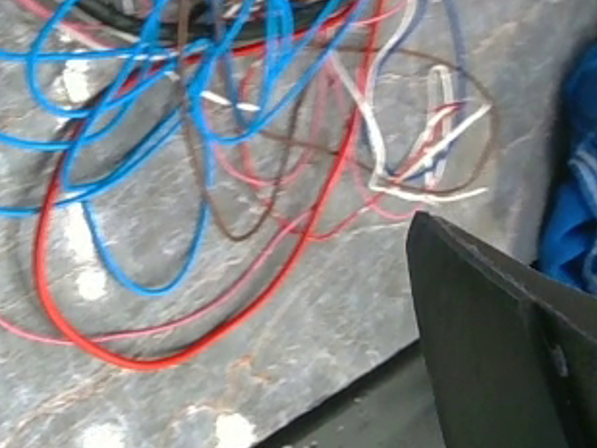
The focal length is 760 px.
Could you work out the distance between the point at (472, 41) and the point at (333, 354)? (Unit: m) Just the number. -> 0.182
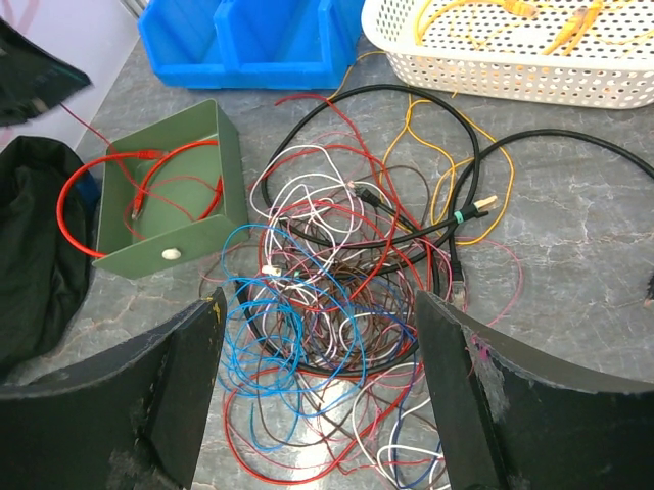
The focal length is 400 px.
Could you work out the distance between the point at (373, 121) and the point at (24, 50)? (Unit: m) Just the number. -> 0.359
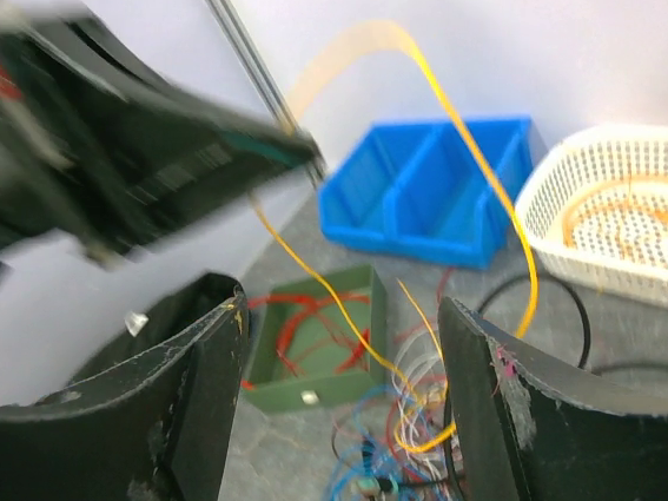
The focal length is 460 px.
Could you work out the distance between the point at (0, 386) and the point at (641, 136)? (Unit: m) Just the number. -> 0.998
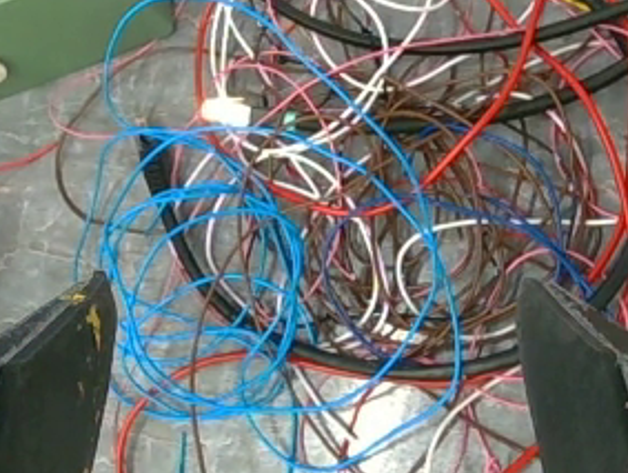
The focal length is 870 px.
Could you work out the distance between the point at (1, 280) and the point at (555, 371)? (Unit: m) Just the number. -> 0.366
